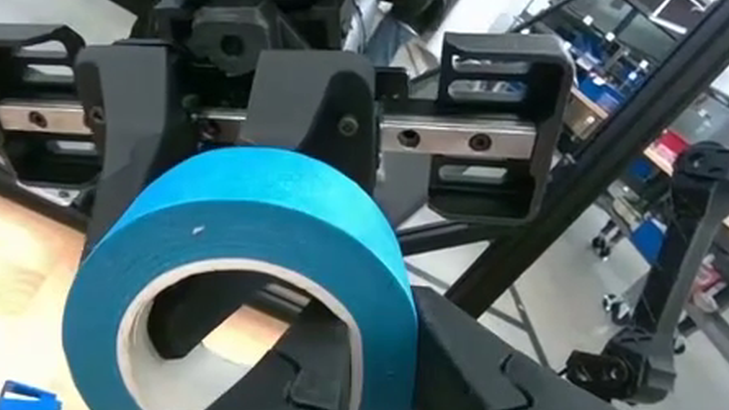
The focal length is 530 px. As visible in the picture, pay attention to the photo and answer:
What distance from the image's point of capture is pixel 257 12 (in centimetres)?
15.5

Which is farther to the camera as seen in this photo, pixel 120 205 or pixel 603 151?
pixel 603 151

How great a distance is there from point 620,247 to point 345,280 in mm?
4756

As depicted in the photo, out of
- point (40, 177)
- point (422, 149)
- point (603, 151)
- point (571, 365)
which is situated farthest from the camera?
point (571, 365)

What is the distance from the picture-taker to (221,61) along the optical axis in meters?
0.156

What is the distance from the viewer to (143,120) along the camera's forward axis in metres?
0.133

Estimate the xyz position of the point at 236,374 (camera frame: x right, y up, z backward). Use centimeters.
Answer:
(-3.0, -3.9, -11.9)

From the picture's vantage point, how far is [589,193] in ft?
1.609

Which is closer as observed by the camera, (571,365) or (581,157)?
(581,157)

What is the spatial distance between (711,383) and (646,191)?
140.3 cm

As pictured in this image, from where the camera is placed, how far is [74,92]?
168mm

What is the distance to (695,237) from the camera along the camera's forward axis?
2.175 feet

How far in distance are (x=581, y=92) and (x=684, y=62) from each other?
15.636 ft

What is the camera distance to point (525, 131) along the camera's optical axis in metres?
0.153

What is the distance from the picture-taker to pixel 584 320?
3292 millimetres

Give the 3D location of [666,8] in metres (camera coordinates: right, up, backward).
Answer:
(2.415, 1.579, -4.448)

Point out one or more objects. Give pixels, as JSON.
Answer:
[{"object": "blue tape roll", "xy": [245, 294]}]

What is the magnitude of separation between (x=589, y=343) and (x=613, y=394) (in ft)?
8.741
